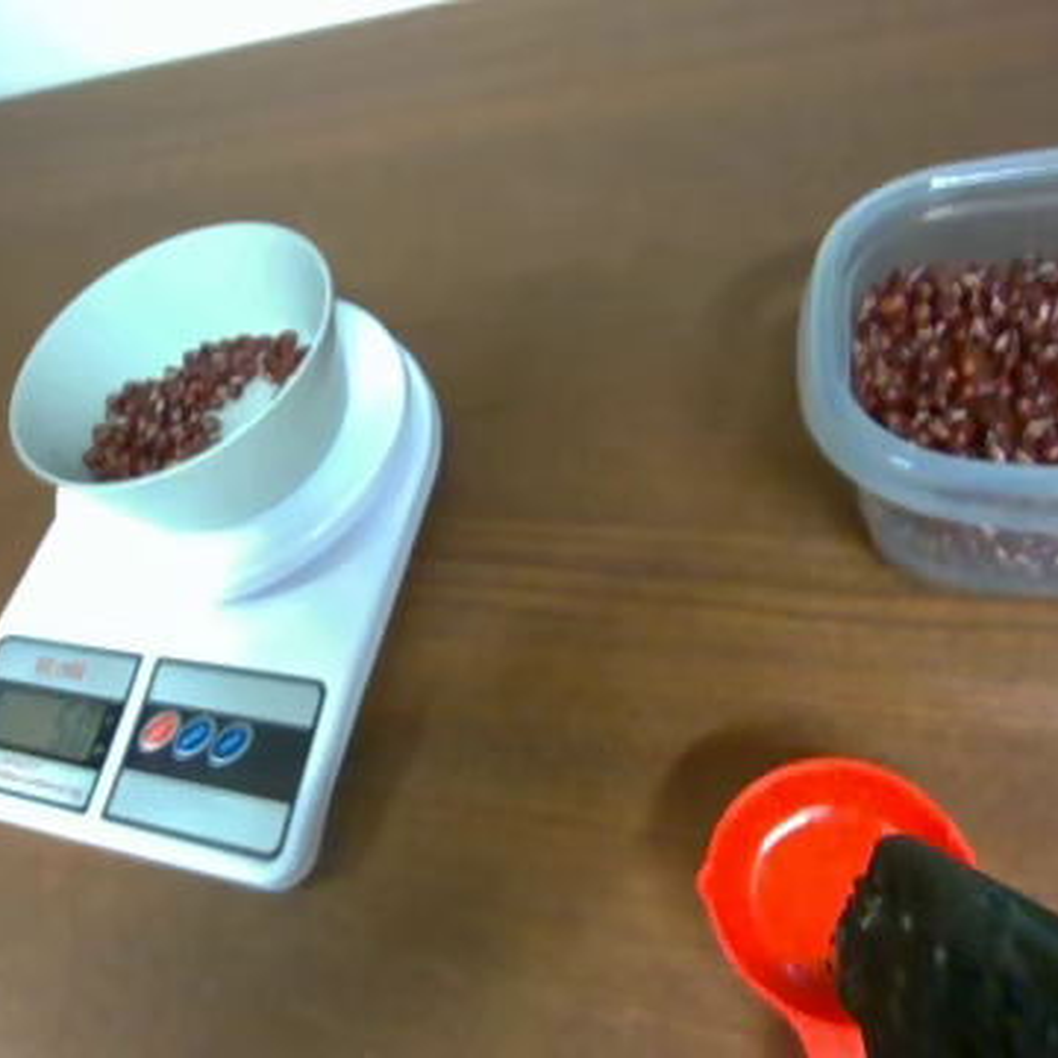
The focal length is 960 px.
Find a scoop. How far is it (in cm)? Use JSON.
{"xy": [806, 821], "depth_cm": 22.9}
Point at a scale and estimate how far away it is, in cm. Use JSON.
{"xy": [160, 709], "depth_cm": 31.8}
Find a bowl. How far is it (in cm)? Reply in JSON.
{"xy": [230, 280], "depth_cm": 36.1}
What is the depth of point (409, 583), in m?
0.339
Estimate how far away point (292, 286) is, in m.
0.347
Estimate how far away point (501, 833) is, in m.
0.278
